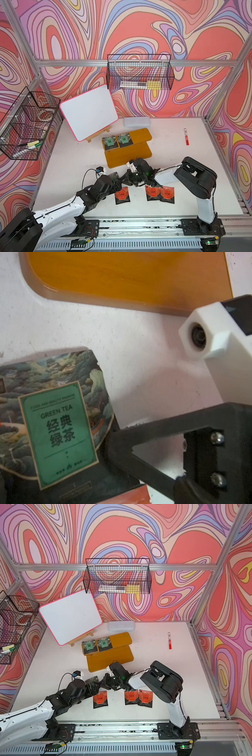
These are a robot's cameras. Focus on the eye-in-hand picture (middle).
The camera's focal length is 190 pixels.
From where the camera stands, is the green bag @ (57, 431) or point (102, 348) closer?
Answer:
That would be the green bag @ (57, 431).
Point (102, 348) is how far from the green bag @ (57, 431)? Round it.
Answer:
My estimate is 7 cm.
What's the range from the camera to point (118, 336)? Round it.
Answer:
Point (118, 336) sits about 15 cm away.
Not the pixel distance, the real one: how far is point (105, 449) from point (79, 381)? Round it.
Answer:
It comes to 5 cm.
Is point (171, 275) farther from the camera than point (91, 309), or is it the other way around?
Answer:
Point (171, 275), I'd say.
